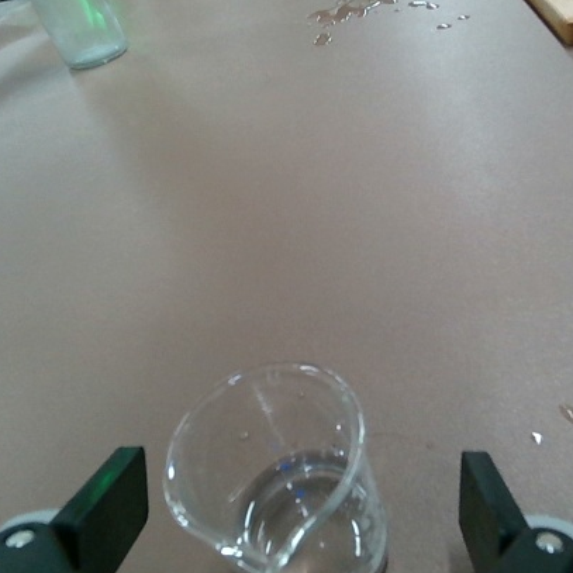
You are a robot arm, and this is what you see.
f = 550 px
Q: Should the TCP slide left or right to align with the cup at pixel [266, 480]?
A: Left
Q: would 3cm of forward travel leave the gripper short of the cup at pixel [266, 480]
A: Nope
